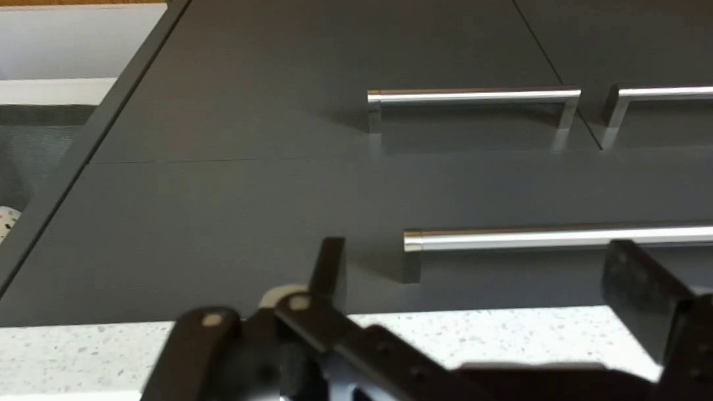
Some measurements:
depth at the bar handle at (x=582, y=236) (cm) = 30.2
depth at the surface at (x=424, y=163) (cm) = 38.8
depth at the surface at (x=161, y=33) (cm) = 55.9
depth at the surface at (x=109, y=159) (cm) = 40.9
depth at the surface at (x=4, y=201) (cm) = 64.7
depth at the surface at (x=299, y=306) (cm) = 11.4
